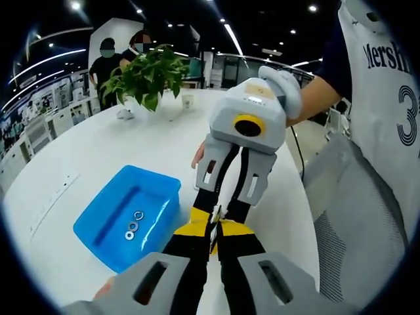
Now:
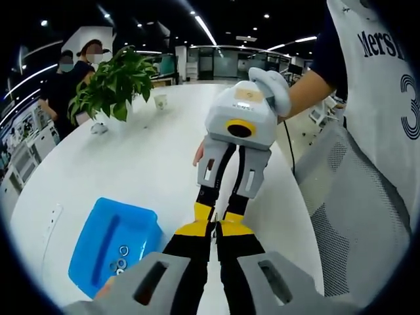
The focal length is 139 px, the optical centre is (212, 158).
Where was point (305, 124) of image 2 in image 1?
[319, 143]
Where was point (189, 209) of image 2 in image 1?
hidden
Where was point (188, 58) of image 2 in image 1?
[213, 65]
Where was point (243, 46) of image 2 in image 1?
[268, 59]
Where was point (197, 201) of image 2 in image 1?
moved
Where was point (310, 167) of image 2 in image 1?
[315, 173]
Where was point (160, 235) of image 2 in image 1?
[177, 207]
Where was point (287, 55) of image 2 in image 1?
[310, 73]
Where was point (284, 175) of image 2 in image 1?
[291, 178]
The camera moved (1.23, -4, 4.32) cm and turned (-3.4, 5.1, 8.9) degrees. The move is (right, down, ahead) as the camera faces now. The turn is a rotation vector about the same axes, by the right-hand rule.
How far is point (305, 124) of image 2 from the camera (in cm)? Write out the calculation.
Match in image 1: (319, 143)
Lens distortion: too large to triangulate
Depth by eye ≈ 266.4 cm
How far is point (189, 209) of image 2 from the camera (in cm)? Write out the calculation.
Match in image 1: hidden, so can't triangulate
Depth by eye ≈ 23.5 cm
